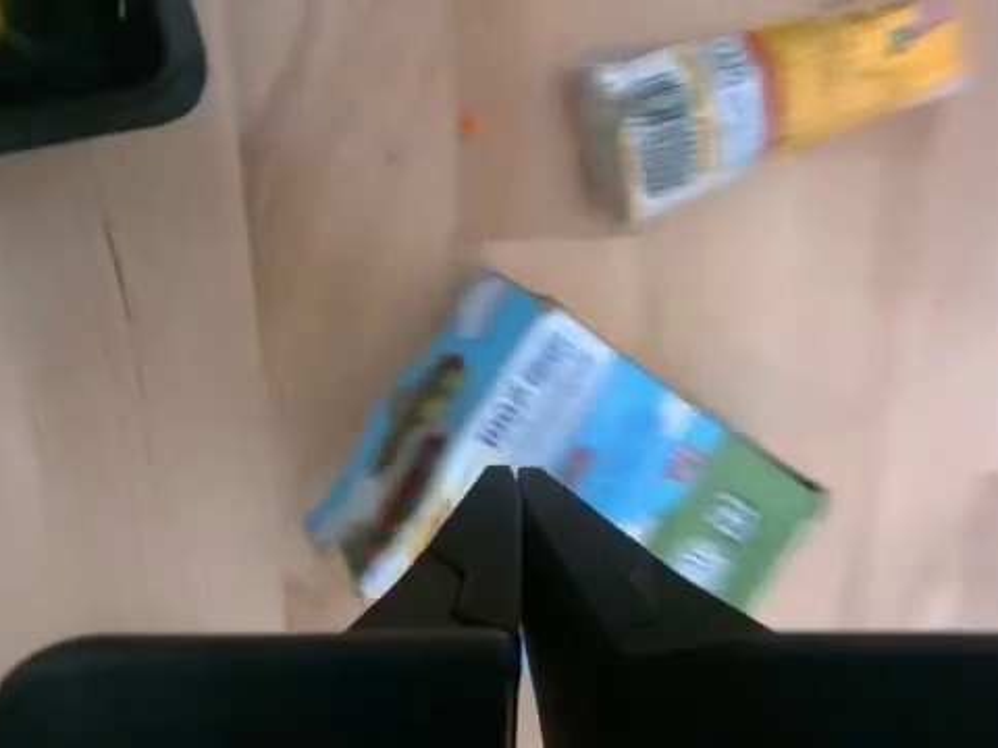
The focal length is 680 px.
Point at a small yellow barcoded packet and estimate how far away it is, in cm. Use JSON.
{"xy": [693, 107], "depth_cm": 13.9}
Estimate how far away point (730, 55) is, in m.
0.139
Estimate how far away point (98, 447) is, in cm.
14.1
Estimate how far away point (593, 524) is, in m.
0.085
